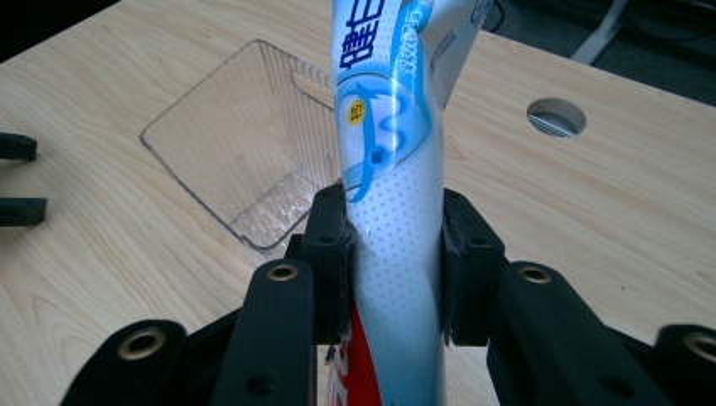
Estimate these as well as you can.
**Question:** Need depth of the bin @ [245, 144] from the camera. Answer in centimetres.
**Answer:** 25.1cm

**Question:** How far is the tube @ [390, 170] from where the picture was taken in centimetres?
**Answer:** 8.4cm

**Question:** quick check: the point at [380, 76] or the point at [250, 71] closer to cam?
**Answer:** the point at [380, 76]

